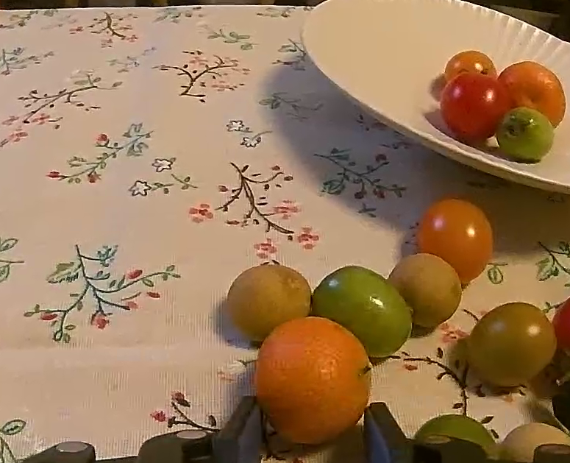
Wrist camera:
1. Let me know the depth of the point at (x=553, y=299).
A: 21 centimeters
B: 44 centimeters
A: 21 centimeters
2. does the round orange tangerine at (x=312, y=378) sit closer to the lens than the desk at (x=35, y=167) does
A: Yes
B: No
A: Yes
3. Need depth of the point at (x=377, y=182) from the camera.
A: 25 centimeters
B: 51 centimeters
A: 25 centimeters
